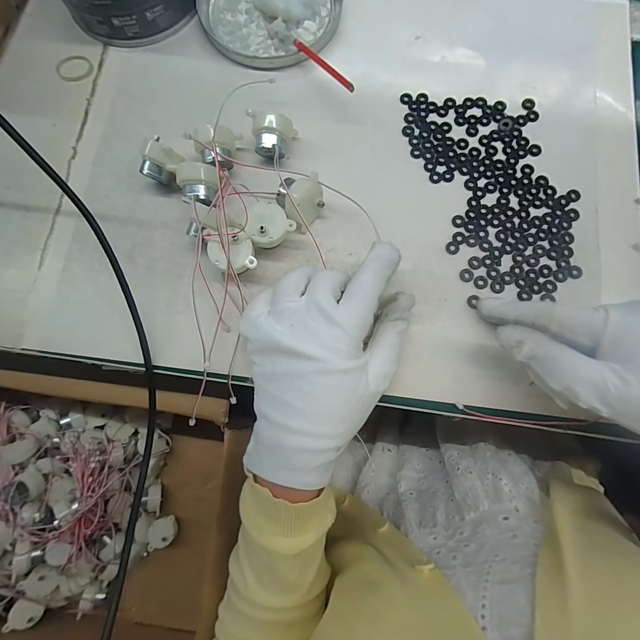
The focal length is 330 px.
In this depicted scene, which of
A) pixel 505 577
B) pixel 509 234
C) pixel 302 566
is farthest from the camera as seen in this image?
pixel 509 234

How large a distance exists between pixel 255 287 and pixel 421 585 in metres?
0.227

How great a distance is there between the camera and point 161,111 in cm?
28.7

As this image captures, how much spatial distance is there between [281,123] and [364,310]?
0.554ft

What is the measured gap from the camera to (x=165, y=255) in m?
0.264

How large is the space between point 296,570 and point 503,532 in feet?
0.485

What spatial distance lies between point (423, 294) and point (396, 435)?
207mm

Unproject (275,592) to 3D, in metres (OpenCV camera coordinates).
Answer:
(-0.031, 0.194, 0.233)

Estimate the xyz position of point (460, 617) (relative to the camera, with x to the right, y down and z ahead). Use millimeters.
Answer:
(76, 160, 176)

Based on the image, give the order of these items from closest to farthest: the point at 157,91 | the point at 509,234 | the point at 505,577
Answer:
the point at 505,577
the point at 509,234
the point at 157,91

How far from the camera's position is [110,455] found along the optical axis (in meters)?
0.397

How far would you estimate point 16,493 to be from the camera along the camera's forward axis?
36.4 cm

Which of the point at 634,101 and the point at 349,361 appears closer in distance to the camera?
the point at 349,361

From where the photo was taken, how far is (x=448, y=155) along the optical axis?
0.276m

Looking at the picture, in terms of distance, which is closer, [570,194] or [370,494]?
[570,194]

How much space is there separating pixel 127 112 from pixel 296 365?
27.4 cm

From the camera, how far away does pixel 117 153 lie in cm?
28.0

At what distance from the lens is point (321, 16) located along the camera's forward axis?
0.303 meters

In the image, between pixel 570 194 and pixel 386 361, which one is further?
pixel 570 194

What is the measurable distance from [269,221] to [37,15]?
0.317 metres

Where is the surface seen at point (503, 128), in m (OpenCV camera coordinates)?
(0.157, -0.163, 0.279)

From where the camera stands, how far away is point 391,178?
27.2 centimetres

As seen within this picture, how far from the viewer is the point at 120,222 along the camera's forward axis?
26.8cm
